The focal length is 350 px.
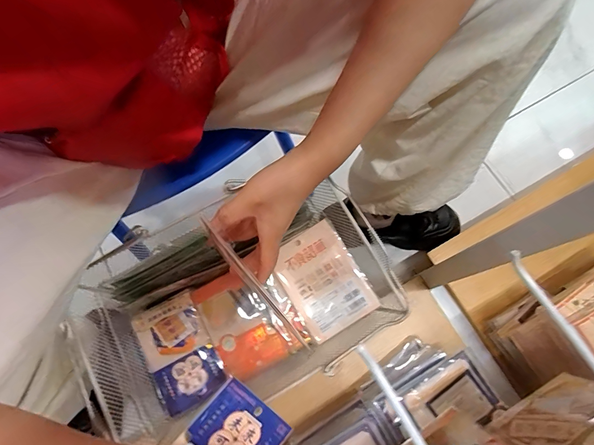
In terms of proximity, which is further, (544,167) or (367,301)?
(544,167)

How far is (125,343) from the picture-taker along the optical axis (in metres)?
0.522

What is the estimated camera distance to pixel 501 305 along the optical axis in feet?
1.729

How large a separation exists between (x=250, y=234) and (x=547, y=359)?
1.315ft

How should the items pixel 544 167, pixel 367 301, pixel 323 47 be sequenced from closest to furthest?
pixel 323 47, pixel 367 301, pixel 544 167

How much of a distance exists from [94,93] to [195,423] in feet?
0.910

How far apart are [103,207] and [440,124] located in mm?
369

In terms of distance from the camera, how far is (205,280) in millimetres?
503

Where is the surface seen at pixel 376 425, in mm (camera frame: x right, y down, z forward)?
(99, 254, 437)

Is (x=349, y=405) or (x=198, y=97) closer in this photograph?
(x=198, y=97)

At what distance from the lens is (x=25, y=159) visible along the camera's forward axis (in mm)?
307

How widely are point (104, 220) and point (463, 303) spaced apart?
0.518 metres

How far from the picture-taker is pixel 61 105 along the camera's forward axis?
227mm

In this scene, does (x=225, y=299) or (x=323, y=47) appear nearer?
(x=323, y=47)

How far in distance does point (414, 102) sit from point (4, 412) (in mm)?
390

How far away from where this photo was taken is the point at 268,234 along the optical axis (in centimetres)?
31.2

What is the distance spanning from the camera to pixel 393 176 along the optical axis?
444 millimetres

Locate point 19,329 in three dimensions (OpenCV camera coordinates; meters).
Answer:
(-0.219, 0.085, 0.276)

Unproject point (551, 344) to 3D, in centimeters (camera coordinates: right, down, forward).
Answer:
(30.7, 14.8, 42.3)

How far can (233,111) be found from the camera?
16.28 inches

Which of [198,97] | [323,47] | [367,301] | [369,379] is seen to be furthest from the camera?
[369,379]

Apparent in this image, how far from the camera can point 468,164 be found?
447 mm

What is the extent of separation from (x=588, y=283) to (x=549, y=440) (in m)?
0.224
